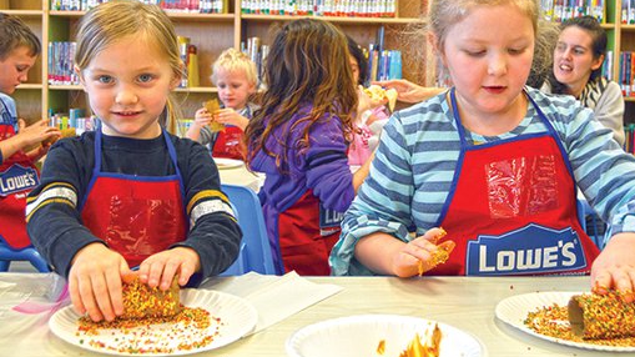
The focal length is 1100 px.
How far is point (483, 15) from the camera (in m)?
1.442
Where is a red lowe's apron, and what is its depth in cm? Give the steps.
Pixel: (514, 209)
Endpoints: (453, 90), (535, 273)
Apparent span = sqrt((535 - 453)**2 + (273 - 90)**2) = 201 px
Physical span ~ 26.9 cm
Depth = focal length * physical span / apparent span = 1100 * 26.9 / 201 = 147.2 cm
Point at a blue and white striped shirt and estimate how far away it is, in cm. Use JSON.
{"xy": [436, 157], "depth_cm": 150.2}
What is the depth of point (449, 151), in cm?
150.2
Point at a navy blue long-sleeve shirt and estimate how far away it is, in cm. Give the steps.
Pixel: (140, 161)
Endpoints: (33, 191), (227, 204)
Apparent span = sqrt((227 - 33)**2 + (204 - 191)**2) = 194 px
Physical span ~ 25.1 cm
Depth = focal length * physical span / apparent span = 1100 * 25.1 / 194 = 142.3 cm
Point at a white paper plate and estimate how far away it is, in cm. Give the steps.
Pixel: (203, 298)
Endpoints: (54, 333), (256, 316)
Apparent span = sqrt((256 - 54)**2 + (333 - 316)**2) = 203 px
Physical span ~ 21.3 cm
Depth = focal length * physical span / apparent span = 1100 * 21.3 / 203 = 115.4 cm
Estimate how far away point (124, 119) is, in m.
1.457
